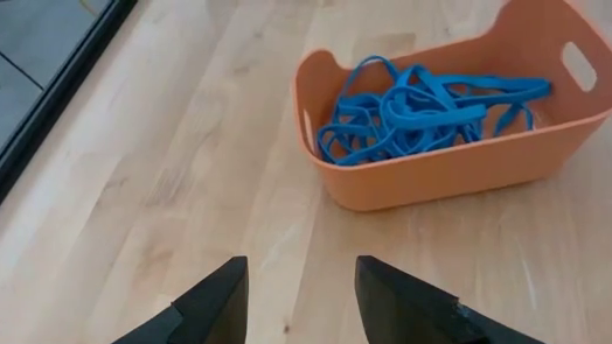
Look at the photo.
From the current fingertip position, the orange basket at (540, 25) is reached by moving 14.7cm right, 8.4cm up and 14.4cm forward.
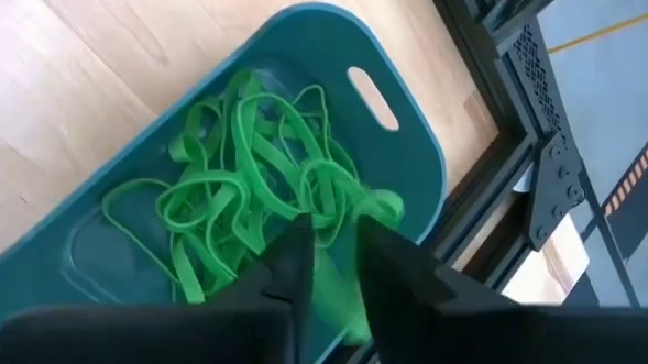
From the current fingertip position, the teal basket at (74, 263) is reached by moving 10.2cm left, 2.9cm down and 2.3cm forward.
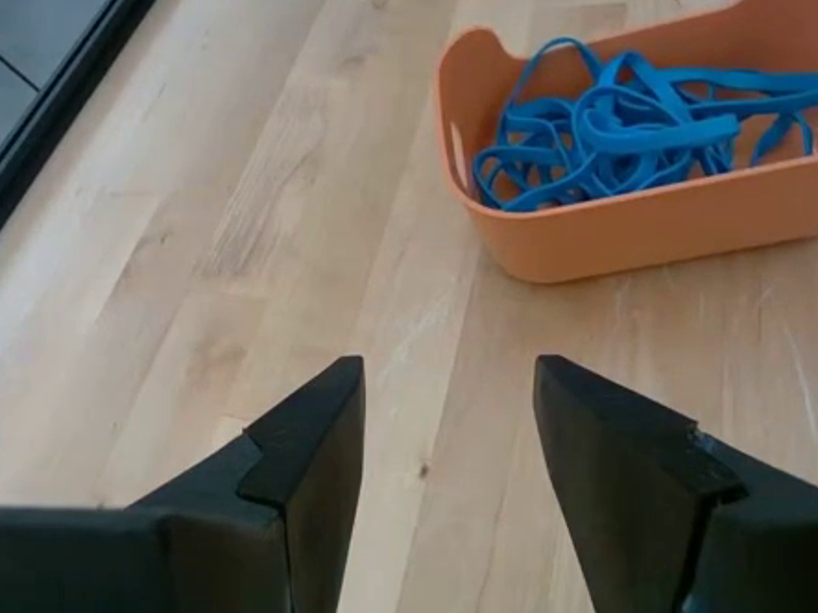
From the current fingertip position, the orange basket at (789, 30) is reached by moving 14.4cm right, 7.1cm up and 15.6cm forward.
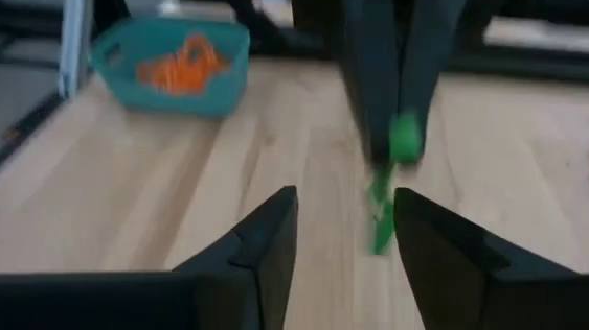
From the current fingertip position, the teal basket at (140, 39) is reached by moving 21.9cm left, 3.1cm up and 32.3cm forward.
